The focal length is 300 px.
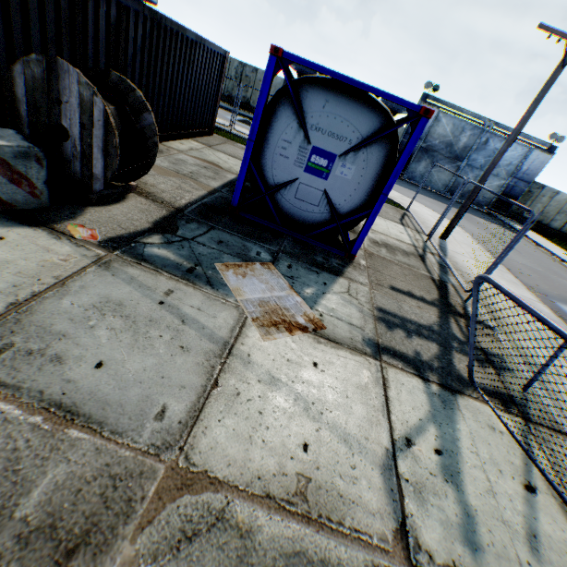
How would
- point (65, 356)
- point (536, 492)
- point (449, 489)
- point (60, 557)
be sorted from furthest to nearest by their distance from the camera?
point (536, 492)
point (449, 489)
point (65, 356)
point (60, 557)

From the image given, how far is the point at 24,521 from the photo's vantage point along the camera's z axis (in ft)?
5.52

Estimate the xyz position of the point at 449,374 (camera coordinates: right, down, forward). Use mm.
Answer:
(2367, 1296, 4263)

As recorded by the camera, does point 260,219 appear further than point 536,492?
Yes

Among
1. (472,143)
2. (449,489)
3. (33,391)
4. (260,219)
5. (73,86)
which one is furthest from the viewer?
(472,143)

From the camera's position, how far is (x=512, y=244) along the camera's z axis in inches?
234

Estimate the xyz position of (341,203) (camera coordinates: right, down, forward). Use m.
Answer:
(1.18, -1.64, 6.05)

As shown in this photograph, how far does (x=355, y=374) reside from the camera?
361cm

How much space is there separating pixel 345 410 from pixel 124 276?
3.02m

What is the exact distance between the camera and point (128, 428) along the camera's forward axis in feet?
7.43

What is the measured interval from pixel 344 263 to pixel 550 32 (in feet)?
28.7

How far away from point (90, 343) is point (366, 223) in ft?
16.9

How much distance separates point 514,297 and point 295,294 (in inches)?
106

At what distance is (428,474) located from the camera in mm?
2833

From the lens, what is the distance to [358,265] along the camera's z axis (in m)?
6.40

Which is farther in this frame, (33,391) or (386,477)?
(386,477)

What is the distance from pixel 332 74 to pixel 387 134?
1.41m

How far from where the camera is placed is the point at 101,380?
8.16 ft

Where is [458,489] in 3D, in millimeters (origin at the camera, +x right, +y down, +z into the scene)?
(1641, 1935, 2808)

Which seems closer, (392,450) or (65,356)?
(65,356)

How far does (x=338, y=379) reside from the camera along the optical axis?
344 cm

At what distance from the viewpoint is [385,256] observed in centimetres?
746

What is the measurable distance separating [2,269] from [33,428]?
1972 mm
